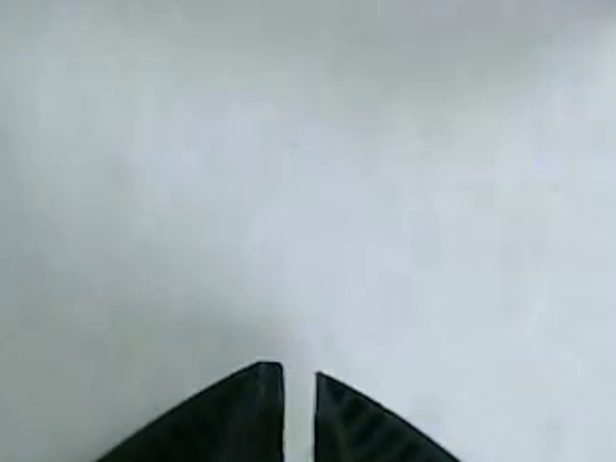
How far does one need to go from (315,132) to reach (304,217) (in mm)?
15

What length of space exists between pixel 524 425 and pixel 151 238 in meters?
0.073

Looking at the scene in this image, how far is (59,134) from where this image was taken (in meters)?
0.148

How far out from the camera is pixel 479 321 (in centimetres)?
14.9

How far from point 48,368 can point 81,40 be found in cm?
5.7

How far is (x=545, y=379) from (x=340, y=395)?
0.141 ft

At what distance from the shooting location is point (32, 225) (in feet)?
0.478

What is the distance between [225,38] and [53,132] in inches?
1.34

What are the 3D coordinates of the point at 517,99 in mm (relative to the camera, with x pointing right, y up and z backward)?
(38, 24, -156)

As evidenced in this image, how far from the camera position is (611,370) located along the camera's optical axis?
5.85 inches

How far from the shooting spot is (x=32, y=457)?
14.0 centimetres

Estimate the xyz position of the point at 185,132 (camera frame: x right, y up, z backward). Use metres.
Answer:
(-0.021, 0.017, -0.150)

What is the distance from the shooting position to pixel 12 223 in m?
0.145

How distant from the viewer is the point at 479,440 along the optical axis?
146 millimetres

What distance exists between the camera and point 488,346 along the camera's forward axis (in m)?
0.148

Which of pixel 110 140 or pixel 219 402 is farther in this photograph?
pixel 110 140

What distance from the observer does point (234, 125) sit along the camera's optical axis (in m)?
0.151

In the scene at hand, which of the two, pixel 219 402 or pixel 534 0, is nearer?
pixel 219 402

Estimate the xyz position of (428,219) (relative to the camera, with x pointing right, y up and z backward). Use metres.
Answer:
(0.022, 0.002, -0.151)

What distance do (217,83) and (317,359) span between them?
0.169 feet
